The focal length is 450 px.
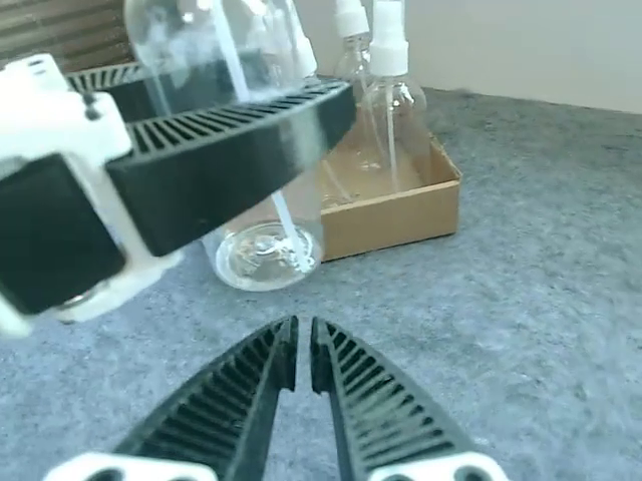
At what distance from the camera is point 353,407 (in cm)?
9.4

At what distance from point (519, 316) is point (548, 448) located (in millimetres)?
72

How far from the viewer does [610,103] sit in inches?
15.70

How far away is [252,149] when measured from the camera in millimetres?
98

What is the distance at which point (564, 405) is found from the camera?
205mm

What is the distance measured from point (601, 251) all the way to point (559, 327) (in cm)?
6.9

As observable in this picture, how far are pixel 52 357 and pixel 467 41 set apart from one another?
17.17 inches

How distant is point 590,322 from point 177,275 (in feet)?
0.841

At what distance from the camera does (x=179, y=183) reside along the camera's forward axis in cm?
9.2

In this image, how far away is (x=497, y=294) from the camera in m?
0.260

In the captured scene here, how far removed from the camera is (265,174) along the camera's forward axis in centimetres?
10.0

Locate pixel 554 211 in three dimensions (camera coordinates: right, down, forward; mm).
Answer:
(150, -20, 307)

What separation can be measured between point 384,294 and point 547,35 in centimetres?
29.2

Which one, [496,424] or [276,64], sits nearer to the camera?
[276,64]

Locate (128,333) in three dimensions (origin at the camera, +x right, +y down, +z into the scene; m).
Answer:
(-0.126, 0.057, 0.281)

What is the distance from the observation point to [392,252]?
0.987 ft

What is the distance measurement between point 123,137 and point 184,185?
1.4cm

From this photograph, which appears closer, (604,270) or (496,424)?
(496,424)

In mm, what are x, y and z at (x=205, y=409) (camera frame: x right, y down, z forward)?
(-25, 33, 89)

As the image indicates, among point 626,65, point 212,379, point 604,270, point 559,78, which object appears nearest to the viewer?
point 212,379

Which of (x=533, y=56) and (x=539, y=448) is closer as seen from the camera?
(x=539, y=448)

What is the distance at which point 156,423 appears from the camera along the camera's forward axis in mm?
83

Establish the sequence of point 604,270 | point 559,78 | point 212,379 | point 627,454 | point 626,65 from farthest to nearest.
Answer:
1. point 559,78
2. point 626,65
3. point 604,270
4. point 627,454
5. point 212,379
